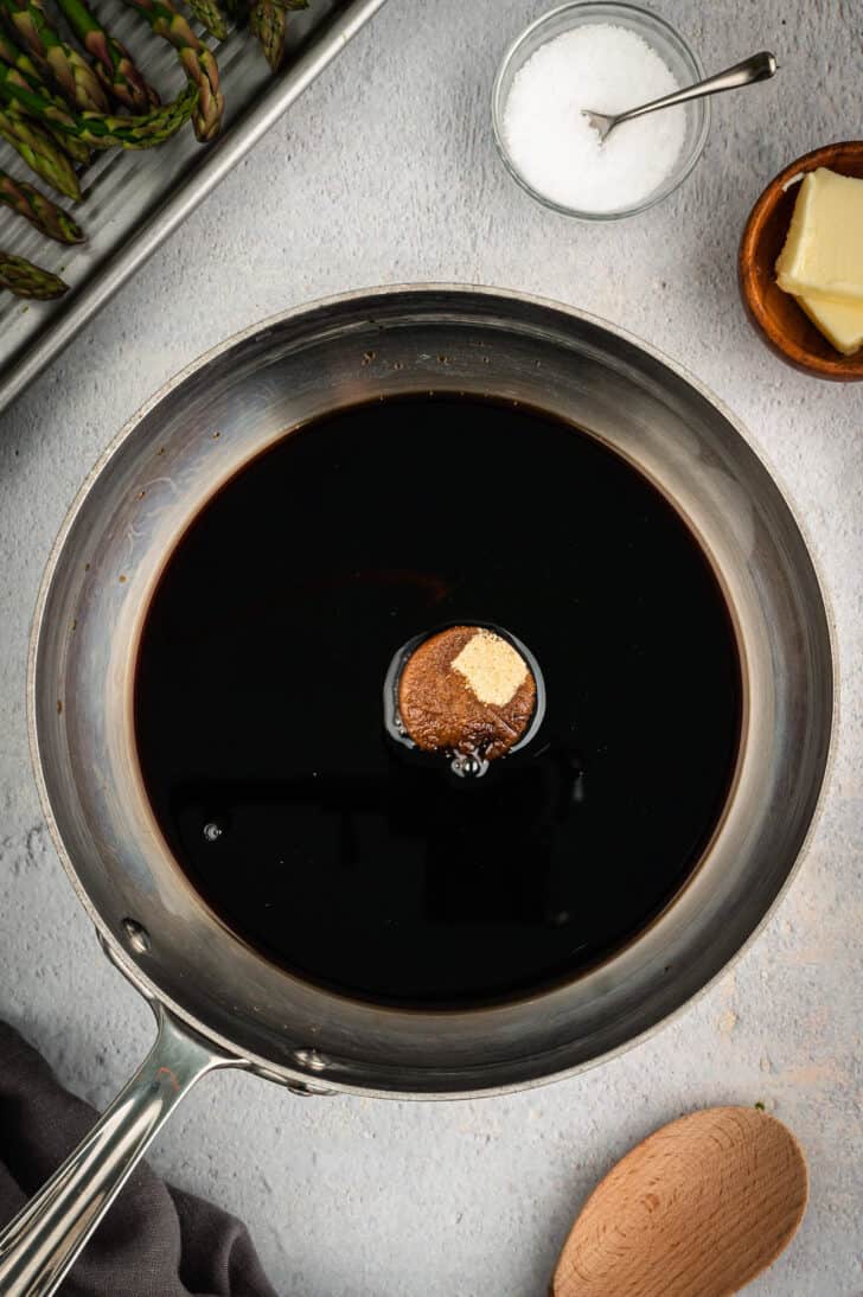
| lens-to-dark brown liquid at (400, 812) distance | 22.4in |
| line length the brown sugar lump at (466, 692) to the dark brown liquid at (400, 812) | 1.8in |
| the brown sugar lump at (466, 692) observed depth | 22.6in |
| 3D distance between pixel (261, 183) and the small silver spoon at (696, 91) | 5.9in |
